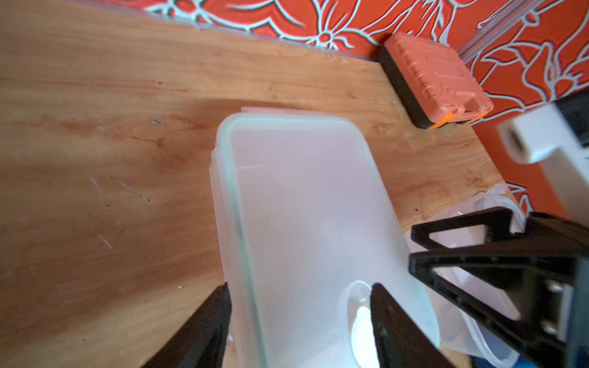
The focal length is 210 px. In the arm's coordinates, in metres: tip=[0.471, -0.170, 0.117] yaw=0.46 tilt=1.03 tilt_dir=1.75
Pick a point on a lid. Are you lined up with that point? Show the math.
Lid: pixel (307, 169)
Where the gripper would land if lowered vertically: (249, 296)
Gap right in the image ≈ 0.029 m
Gap up in the image ≈ 0.093 m
Image right, in the arm's axes = (cos(yaw), sin(yaw)) = (cos(0.46), sin(0.46)) = (0.896, 0.444)
Image up, in the arm's axes = (-sin(yaw), cos(yaw)) = (-0.444, 0.896)
Move = gap right × image right + gap up × image up = 0.029 × (0.896, 0.444) + 0.093 × (-0.444, 0.896) = (-0.015, 0.096) m
Goal = tip + move = (0.471, -0.170) + (-0.015, 0.096) = (0.456, -0.074) m
Length of the move = √((-0.015)² + 0.096²) = 0.097 m
Lined up (within 0.02 m)? 0.097 ≥ 0.02, so no
